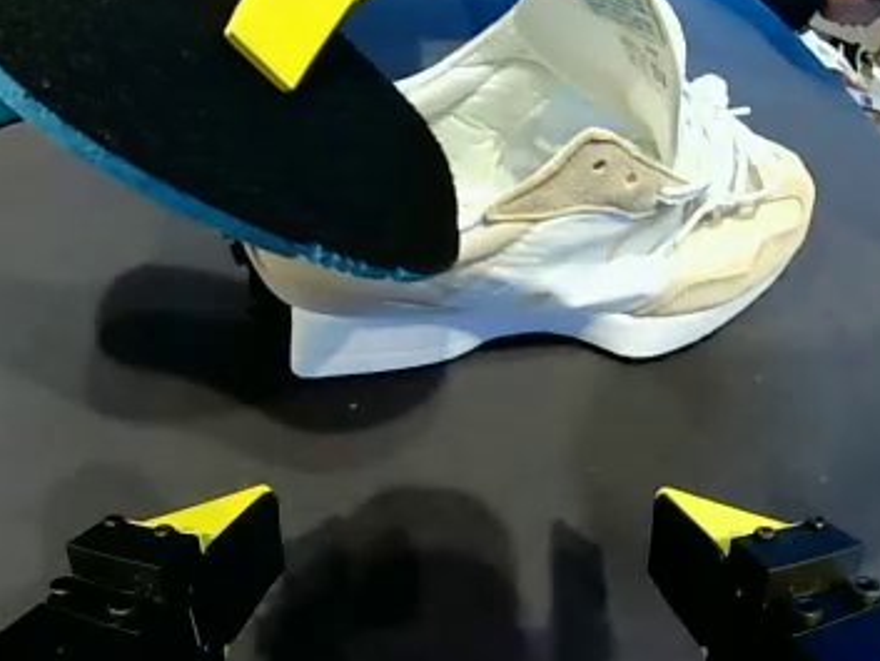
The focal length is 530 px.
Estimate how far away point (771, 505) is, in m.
0.202
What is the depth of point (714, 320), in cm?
22.7
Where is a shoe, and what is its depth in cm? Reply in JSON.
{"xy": [631, 215], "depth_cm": 17.7}
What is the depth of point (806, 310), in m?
0.262
